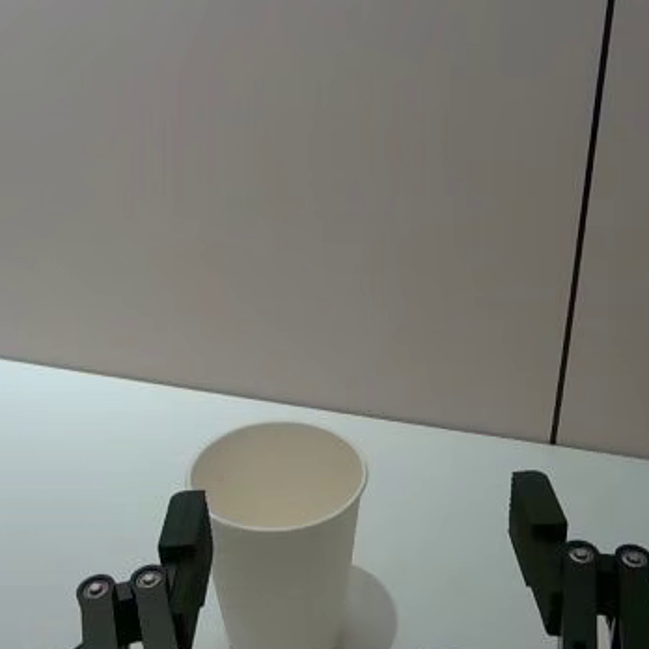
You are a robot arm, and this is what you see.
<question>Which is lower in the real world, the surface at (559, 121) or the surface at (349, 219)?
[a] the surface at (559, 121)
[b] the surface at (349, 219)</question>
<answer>b</answer>
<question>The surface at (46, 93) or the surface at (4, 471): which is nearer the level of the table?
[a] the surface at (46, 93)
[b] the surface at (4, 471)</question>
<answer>b</answer>
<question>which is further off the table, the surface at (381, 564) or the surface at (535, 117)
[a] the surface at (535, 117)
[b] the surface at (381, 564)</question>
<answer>a</answer>
